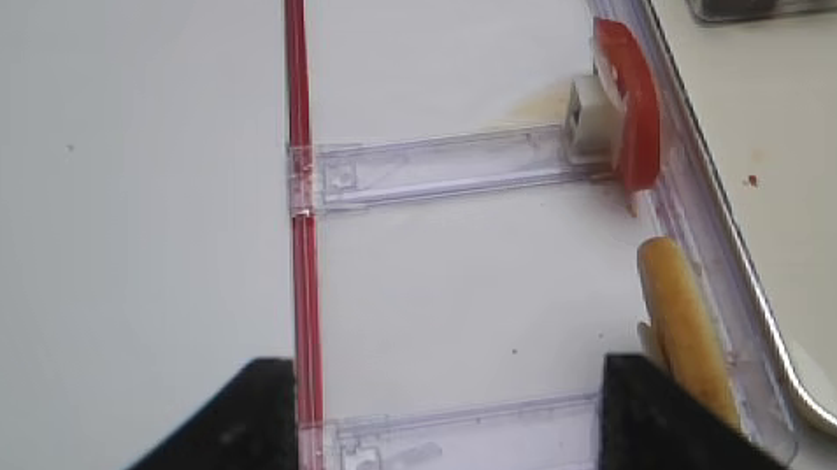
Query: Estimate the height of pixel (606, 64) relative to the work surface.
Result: 2.1 inches
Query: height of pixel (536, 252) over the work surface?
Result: 0.0 inches
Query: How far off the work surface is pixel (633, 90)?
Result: 2.3 inches
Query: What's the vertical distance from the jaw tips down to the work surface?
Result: 8.4 inches
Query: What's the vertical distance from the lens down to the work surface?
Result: 13.0 inches
